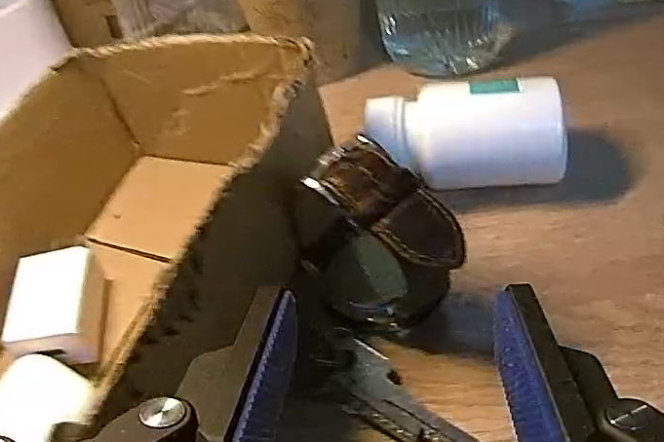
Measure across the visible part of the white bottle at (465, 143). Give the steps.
Actual size ≈ 4.1 cm
Endpoints: (462, 81), (468, 188)
Size in pixels = √((468 − 462)² + (188 − 81)²) = 107 px
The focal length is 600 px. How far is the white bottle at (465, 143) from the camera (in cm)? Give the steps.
Depth = focal length × actual size ÷ size in pixels = 600 × 4.1 ÷ 107 = 23.0 cm
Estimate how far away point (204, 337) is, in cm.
15.2
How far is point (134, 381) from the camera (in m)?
0.122
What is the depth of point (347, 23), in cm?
29.8
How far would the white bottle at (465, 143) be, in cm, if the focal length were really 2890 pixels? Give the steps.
Depth = focal length × actual size ÷ size in pixels = 2890 × 4.1 ÷ 107 = 110.7 cm
